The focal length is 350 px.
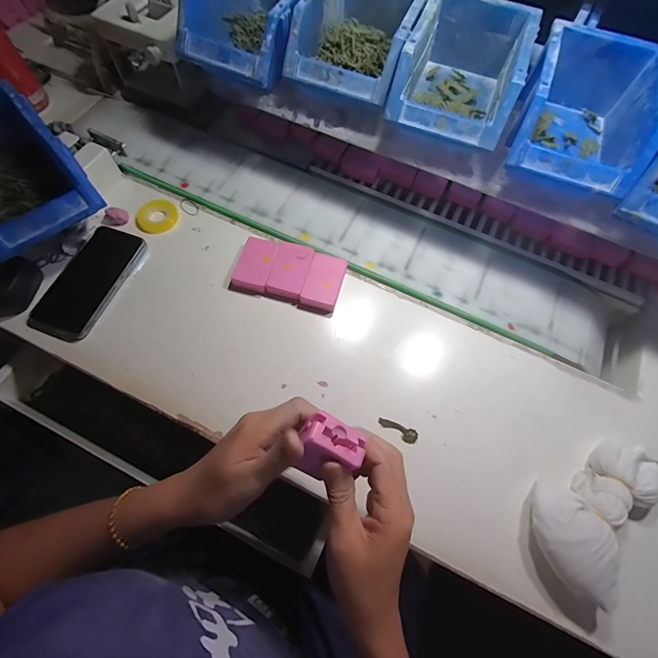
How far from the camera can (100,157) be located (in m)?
0.470

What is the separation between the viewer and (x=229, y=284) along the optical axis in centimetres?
44.8

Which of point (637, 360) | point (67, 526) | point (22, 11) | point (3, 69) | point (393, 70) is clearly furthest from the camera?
point (22, 11)

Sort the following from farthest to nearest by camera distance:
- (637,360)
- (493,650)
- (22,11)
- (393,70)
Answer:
(493,650) → (22,11) → (637,360) → (393,70)

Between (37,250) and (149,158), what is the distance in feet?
0.651

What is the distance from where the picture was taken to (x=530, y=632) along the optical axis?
0.842 m

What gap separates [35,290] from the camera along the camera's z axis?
0.428 meters

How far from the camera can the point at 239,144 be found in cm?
53.8

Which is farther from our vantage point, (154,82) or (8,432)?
(8,432)

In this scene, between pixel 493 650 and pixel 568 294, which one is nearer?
pixel 568 294

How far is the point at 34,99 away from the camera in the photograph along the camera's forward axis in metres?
0.561

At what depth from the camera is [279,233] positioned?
472 millimetres

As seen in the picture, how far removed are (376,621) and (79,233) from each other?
21.03 inches

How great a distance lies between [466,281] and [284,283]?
23.6 centimetres

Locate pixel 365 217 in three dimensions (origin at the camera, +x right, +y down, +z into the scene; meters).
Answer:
(0.051, -0.156, 0.491)

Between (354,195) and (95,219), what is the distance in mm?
361

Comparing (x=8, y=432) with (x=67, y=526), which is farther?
(x=8, y=432)

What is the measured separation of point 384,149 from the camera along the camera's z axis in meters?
0.414

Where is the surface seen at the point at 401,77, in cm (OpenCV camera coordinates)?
(7.4, -25.8, 35.9)

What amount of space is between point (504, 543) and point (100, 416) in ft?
1.729

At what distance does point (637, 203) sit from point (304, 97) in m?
0.382

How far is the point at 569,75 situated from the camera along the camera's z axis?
0.414m

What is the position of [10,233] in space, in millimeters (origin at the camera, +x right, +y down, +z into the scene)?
(-337, -101, 370)
